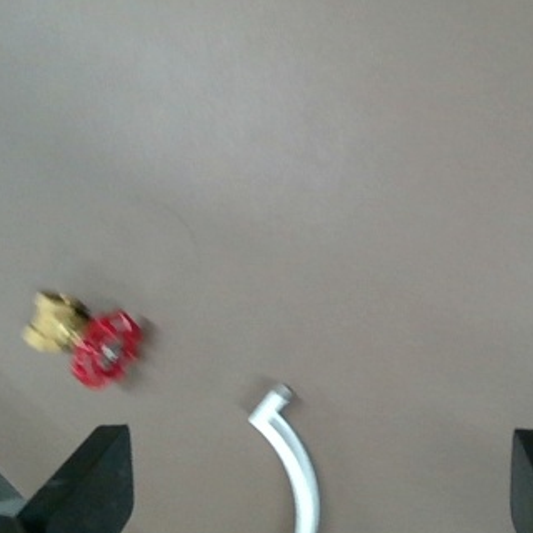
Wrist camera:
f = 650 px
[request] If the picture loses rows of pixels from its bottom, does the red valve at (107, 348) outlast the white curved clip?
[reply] yes
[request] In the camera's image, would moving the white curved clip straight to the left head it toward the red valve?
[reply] yes
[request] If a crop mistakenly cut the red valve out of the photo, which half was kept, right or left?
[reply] right
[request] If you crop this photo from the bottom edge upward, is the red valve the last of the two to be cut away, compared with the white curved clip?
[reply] yes
